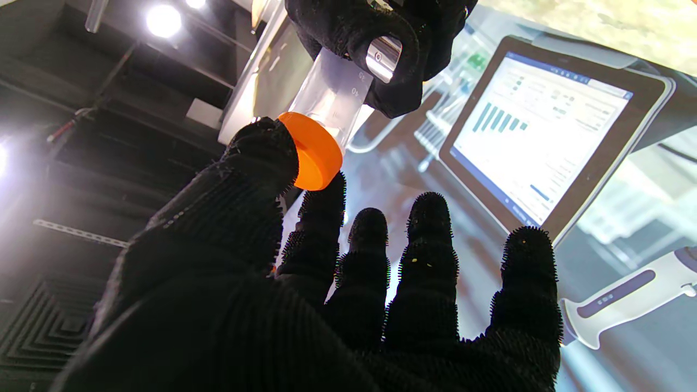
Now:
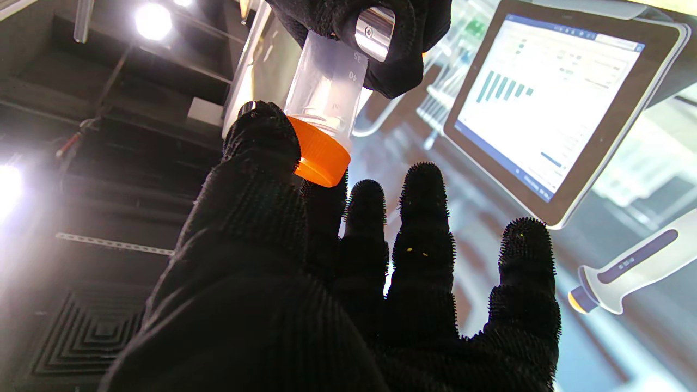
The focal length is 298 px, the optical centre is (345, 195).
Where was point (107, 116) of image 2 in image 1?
[105, 108]
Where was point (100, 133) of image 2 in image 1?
[95, 123]
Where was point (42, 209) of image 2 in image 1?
[24, 194]
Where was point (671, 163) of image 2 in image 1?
[651, 206]
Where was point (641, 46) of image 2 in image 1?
[630, 94]
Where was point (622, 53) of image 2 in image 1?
[612, 99]
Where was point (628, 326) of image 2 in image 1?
[603, 363]
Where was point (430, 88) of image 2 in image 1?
[429, 113]
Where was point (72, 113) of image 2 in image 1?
[69, 100]
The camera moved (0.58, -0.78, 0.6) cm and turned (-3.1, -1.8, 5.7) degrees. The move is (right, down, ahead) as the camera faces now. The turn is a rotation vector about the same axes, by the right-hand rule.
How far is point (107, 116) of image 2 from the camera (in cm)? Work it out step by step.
Match in image 1: (105, 108)
Lens distortion: small
With the camera's turn undone = (105, 108) rotated by (3.1, 1.8, -5.7) degrees = (109, 116)
Disparity in x = 109 − 107 = 2 px, too small to triangulate
Depth by eye ≈ 277.4 cm
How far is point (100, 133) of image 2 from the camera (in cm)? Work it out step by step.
Match in image 1: (95, 123)
Lens distortion: small
With the camera's turn undone = (95, 123) rotated by (3.1, 1.8, -5.7) degrees = (101, 132)
Disparity in x = 101 − 100 = 1 px, too small to triangulate
Depth by eye ≈ 266.3 cm
